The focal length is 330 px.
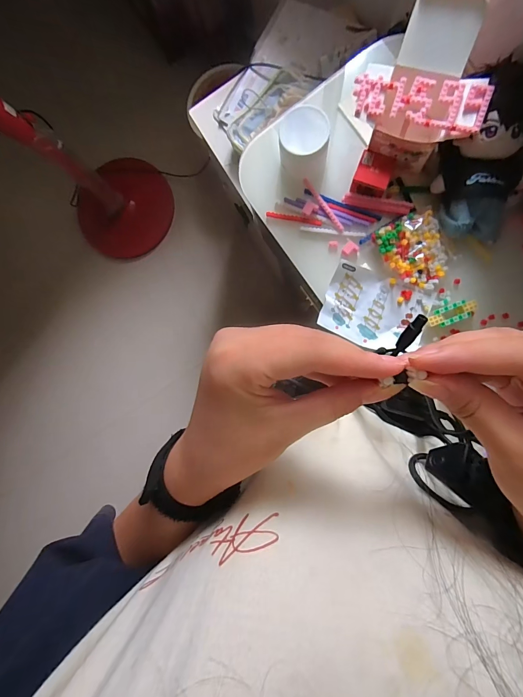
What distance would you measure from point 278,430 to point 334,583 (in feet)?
0.252

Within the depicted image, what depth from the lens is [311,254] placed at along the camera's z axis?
1.845ft

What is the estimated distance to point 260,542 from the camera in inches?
6.69

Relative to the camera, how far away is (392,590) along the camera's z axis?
0.516ft

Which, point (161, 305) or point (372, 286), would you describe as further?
point (161, 305)

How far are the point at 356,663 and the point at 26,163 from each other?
1.498 m

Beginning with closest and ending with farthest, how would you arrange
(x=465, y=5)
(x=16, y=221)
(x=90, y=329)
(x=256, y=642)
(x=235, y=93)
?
(x=256, y=642) < (x=465, y=5) < (x=235, y=93) < (x=16, y=221) < (x=90, y=329)

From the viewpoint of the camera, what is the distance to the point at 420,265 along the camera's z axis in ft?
1.705

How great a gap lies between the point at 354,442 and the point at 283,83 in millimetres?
765

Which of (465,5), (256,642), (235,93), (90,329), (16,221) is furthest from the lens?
(90,329)

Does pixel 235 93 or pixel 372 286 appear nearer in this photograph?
pixel 372 286

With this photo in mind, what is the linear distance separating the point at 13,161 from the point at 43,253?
304 millimetres

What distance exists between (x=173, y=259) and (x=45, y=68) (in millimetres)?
717

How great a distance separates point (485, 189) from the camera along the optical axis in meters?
0.471

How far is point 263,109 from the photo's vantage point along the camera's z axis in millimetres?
703

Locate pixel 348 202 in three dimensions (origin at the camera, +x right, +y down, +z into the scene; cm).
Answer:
(14.6, -24.5, 55.1)

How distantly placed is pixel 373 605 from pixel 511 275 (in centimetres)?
56.9

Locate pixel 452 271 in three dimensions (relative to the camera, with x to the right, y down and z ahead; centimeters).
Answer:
(30.9, -12.5, 52.9)

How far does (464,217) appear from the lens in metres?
0.490

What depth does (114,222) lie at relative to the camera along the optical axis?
1311 mm

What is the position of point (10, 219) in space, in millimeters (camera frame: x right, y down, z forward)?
(-867, -445, 1132)

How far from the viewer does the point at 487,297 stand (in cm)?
53.3

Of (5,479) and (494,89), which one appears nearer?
(494,89)
